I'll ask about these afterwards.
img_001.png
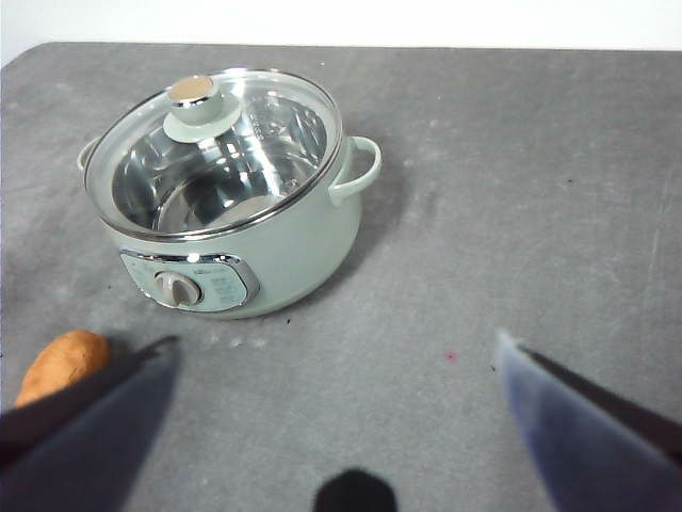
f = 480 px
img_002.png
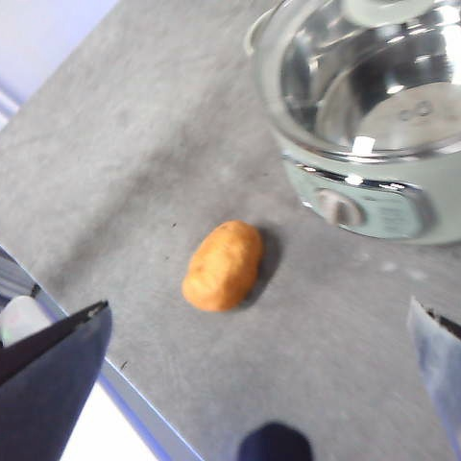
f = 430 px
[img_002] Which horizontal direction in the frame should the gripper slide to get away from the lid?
left
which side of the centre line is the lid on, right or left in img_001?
left
